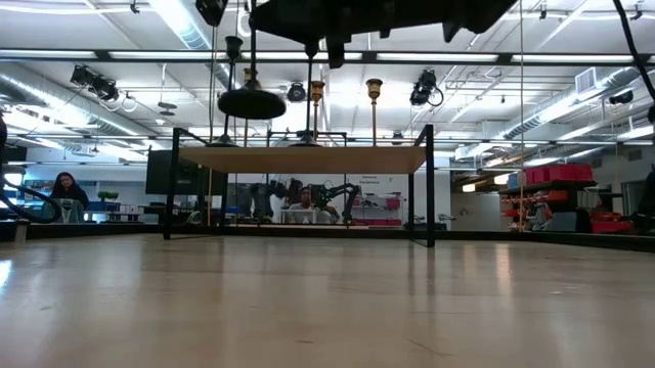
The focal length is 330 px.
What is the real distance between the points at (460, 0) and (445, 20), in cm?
2.3
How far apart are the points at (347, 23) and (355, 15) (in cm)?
1.1
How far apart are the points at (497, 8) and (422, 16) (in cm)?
7.7
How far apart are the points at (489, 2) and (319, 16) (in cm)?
16.9
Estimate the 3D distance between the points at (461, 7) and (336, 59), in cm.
14.5
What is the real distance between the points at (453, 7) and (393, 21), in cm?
5.8
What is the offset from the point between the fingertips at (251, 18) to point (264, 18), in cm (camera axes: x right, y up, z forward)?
1.6, -0.5, -1.0
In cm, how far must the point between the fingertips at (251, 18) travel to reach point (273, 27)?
2.8
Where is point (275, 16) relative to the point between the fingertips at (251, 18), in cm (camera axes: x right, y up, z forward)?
2.8, -0.5, -1.4
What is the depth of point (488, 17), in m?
0.351
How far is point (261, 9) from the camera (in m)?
0.348
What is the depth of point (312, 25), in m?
0.325
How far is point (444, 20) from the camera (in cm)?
34.7
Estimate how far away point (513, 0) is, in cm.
32.7
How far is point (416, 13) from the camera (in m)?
0.332
